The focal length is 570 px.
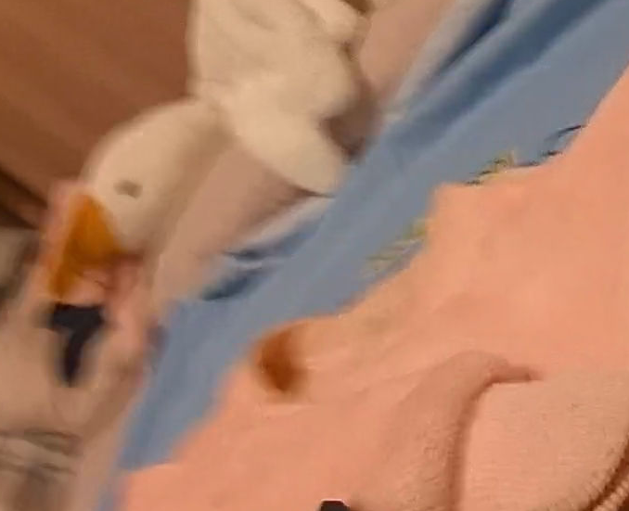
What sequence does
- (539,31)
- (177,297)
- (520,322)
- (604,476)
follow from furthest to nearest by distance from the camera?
1. (177,297)
2. (539,31)
3. (520,322)
4. (604,476)

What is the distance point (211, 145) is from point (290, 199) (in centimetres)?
22.3

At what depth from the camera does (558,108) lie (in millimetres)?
255

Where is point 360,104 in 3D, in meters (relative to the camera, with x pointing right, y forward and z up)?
(0.031, 0.423, 0.116)

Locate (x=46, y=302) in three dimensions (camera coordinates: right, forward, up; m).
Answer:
(-0.424, 0.821, -0.053)

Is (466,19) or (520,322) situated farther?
(466,19)

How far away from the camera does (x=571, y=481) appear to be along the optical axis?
8.4 cm

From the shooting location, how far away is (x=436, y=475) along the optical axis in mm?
100

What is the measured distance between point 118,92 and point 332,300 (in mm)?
1224

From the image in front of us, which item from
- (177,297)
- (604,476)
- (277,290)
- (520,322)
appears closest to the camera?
(604,476)

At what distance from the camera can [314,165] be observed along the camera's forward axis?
0.44 metres

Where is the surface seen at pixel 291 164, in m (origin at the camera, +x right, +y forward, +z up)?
(-0.020, 0.457, 0.073)

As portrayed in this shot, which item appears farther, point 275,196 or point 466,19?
point 275,196

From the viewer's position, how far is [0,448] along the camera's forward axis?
879mm

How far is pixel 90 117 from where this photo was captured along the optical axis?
1.39 m

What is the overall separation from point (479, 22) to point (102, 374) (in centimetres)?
69.7

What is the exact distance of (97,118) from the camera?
55.02 inches

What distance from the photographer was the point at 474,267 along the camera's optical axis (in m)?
0.19

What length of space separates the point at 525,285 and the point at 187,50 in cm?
128.8

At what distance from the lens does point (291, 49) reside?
43.8 centimetres

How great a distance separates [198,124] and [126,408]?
0.39 metres

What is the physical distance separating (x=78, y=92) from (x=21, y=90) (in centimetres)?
16.6

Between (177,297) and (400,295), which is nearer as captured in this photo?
(400,295)
